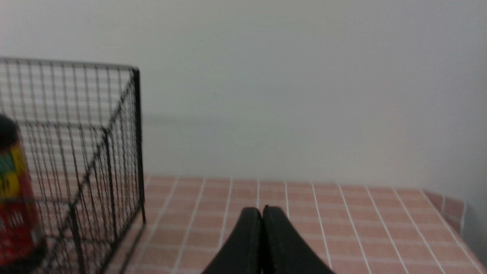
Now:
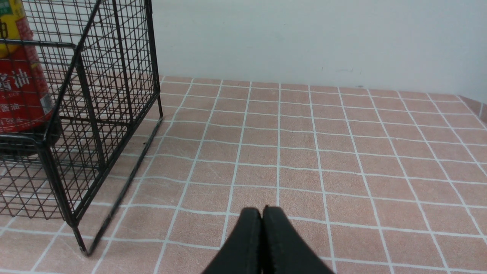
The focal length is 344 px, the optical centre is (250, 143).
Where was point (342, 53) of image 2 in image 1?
[314, 153]
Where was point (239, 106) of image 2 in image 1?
[220, 206]
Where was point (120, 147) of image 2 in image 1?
[103, 270]
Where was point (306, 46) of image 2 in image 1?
[282, 147]
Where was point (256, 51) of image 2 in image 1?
[236, 151]
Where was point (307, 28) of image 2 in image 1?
[282, 132]
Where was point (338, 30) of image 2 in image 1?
[309, 134]
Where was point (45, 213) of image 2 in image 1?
out of view
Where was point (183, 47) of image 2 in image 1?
[168, 148]
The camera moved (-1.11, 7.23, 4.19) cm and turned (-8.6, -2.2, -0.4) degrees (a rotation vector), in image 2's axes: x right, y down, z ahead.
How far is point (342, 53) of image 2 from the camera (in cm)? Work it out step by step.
In image 1: (314, 153)
Lens distortion: small
With the camera's turn undone = (314, 153) rotated by (8.6, 2.2, 0.4) degrees = (328, 102)
Parallax in y = 102 - 53 = 49 px
Pixels from centre = 102 - 143 = -41 px
Depth = (focal length × move down - pixels from centre × move ahead) / parallax = (344 × 7.23 - (-41) × 4.19) / 49 = (2487.12 - (-171.79)) / 49 = 2658.91 / 49 = 54.3 cm
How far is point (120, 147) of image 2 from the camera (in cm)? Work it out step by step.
In image 1: (103, 270)
Lens distortion: small
With the camera's turn undone = (103, 270) rotated by (8.6, 2.2, 0.4) degrees = (123, 212)
Parallax in y = 212 - 147 = 65 px
Pixels from centre = 212 - 143 = 69 px
Depth = (focal length × move down - pixels from centre × move ahead) / parallax = (344 × 7.23 - 69 × 4.19) / 65 = (2487.12 - 289.11) / 65 = 2198.01 / 65 = 33.8 cm
